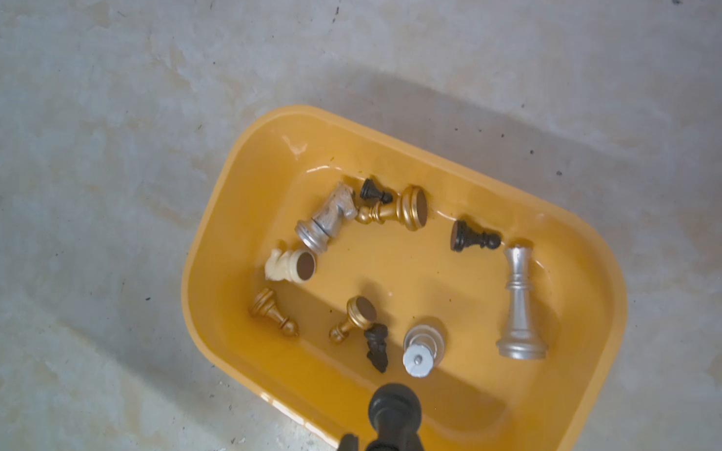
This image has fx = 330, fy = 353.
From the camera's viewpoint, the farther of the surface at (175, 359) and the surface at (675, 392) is the surface at (175, 359).
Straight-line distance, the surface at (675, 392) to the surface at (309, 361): 0.242 metres.
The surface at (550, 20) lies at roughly 0.239 metres from the camera.
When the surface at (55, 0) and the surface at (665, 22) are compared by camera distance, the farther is the surface at (55, 0).
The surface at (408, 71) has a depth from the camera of 0.266 metres.
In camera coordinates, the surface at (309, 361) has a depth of 0.240 metres.
